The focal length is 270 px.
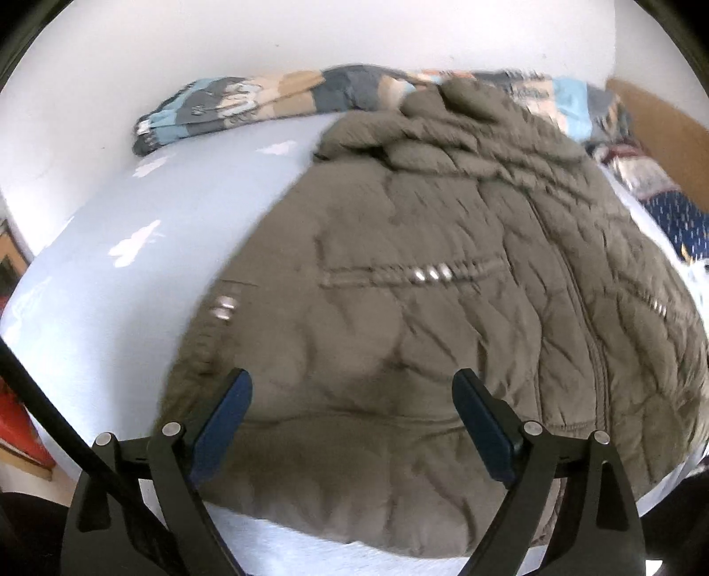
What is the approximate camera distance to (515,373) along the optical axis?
13.0 centimetres

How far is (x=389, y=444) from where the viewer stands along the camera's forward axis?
0.114 meters

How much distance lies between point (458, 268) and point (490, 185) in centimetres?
14.8

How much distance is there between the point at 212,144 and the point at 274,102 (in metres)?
0.215

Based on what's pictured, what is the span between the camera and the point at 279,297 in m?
0.162

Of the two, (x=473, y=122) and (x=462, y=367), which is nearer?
(x=462, y=367)

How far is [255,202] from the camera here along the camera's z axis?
0.309 metres

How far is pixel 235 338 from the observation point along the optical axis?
0.142 metres

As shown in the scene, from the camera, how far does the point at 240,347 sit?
13.9cm

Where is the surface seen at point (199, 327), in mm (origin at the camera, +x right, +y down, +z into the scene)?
(-91, 18, 143)

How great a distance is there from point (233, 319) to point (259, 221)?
9.5cm

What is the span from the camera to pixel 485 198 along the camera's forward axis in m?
0.239

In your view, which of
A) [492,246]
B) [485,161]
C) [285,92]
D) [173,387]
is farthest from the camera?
[285,92]

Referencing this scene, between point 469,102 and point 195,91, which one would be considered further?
point 195,91

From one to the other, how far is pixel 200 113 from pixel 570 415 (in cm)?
95.0

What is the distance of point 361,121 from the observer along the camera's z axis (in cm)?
29.3

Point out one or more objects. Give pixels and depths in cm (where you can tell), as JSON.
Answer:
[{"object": "patterned blanket", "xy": [248, 103], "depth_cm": 58.5}, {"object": "white wall", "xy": [309, 40]}]

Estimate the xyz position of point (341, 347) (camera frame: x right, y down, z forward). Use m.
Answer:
(-0.006, 0.027, 0.145)
